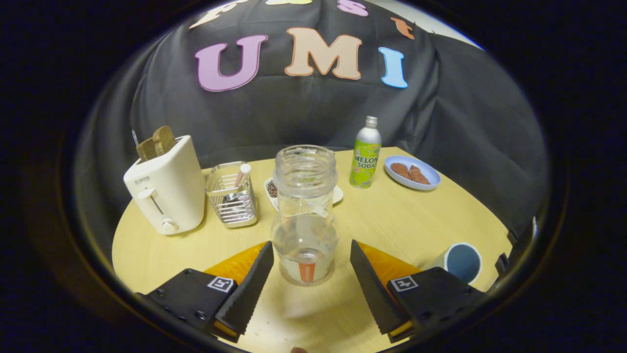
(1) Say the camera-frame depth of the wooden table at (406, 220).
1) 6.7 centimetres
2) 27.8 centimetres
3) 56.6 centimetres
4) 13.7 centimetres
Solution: 2
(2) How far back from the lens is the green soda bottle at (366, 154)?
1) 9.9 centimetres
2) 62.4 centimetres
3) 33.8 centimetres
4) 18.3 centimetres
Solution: 3
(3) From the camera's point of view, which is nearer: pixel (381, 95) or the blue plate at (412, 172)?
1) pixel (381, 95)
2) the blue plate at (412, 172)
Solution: 2
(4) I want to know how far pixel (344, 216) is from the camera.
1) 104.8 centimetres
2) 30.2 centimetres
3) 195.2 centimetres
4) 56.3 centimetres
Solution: 2
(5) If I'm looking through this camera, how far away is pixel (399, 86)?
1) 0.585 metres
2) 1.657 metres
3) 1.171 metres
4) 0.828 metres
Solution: 1
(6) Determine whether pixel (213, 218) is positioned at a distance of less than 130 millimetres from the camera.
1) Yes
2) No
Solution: 2
